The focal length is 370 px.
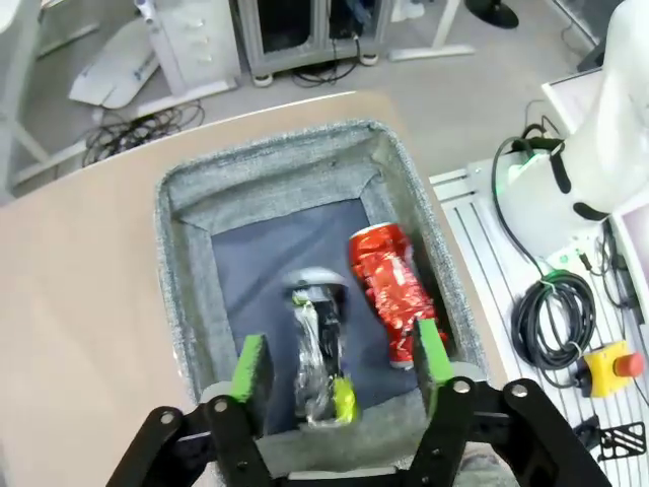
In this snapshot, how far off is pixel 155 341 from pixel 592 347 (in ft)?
2.06

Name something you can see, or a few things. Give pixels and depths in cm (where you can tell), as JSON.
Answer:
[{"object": "yellow stop button", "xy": [607, 368], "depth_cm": 41.3}, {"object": "red can", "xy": [390, 294], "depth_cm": 30.7}, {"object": "black can", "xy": [319, 340]}]

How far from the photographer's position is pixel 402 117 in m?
1.42

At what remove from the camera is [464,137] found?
1402 mm

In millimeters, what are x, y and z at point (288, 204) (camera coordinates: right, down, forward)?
(-36, -45, 370)

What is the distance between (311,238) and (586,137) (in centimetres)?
33.1

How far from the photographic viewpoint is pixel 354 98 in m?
0.43

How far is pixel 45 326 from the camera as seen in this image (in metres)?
0.33

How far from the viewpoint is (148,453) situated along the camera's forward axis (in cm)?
8.2

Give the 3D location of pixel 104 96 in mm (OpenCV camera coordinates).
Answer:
(-989, -685, 1355)

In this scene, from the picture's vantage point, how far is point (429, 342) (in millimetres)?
127

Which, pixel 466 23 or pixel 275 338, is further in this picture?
pixel 466 23

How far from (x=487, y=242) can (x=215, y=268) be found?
0.40 metres

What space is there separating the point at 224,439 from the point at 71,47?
7.888 feet

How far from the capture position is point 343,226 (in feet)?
1.21

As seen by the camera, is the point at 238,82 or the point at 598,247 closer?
the point at 598,247

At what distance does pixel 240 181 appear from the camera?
0.34 metres

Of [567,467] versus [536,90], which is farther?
[536,90]
